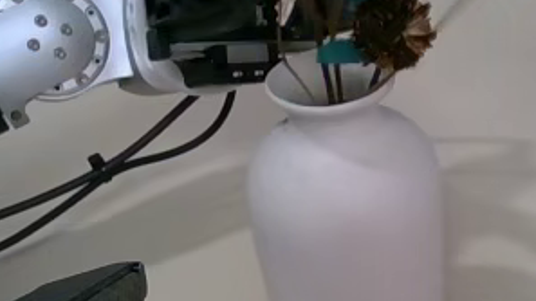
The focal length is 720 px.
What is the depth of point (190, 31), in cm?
27.6
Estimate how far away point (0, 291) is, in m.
0.39
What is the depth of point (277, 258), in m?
0.28
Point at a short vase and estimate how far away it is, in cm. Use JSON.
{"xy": [347, 258], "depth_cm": 26.6}
